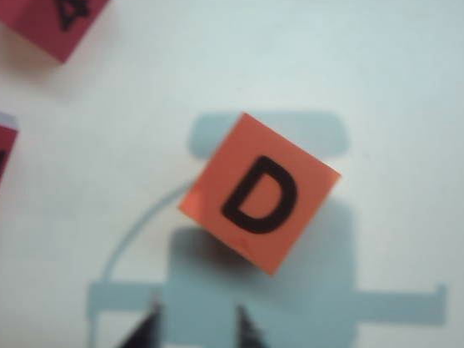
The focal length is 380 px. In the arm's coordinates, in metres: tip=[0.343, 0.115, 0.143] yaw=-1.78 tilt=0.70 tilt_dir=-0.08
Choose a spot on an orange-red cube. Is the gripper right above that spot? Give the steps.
Orange-red cube: pixel (260, 191)
Spot straight below the gripper: (242, 263)
Offset right in the image ≈ 0.012 m
Offset up in the image ≈ 0.036 m
Image right, in the arm's axes = (cos(yaw), sin(yaw)) = (cos(-1.78), sin(-1.78)) = (-0.208, -0.978)
Image up, in the arm's axes = (-sin(yaw), cos(yaw)) = (0.978, -0.208)
Move = offset right × image right + offset up × image up = 0.012 × (-0.208, -0.978) + 0.036 × (0.978, -0.208) = (0.033, -0.019) m
New position = tip + move = (0.343, 0.115) + (0.033, -0.019) = (0.376, 0.096) m
Length of the move = √(0.033² + (-0.019)²) = 0.038 m
Lined up (within 0.02 m)? 0.038 ≥ 0.02, so no
